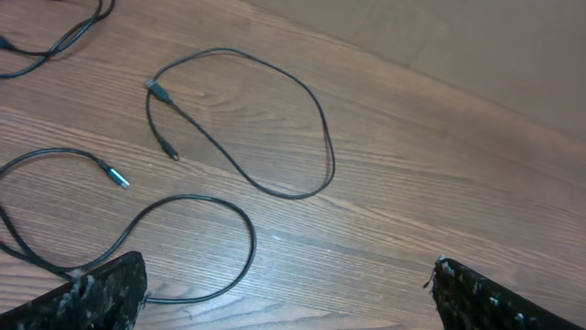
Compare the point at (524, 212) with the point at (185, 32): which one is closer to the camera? The point at (185, 32)
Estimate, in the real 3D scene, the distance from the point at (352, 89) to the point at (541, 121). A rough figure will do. 0.57 m
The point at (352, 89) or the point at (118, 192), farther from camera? The point at (352, 89)
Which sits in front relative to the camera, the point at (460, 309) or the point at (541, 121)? The point at (460, 309)
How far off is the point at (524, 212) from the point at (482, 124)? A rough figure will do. 0.21 m
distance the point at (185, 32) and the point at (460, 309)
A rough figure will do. 0.56 m
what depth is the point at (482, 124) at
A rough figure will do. 0.69 m
